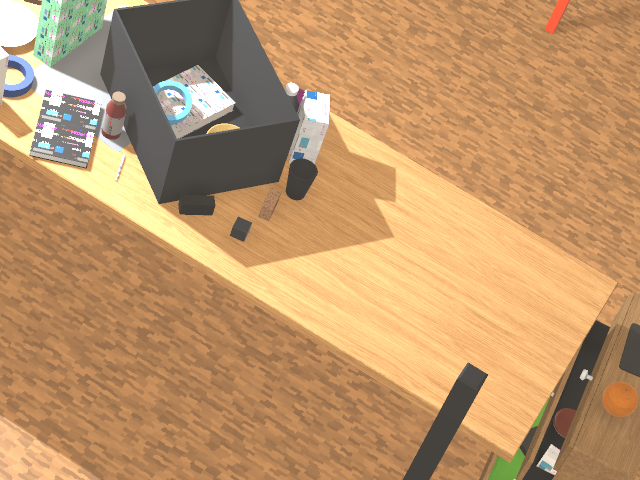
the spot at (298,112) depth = 14ft
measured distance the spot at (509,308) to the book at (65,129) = 4ft
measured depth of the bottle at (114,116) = 13ft
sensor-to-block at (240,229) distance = 13ft
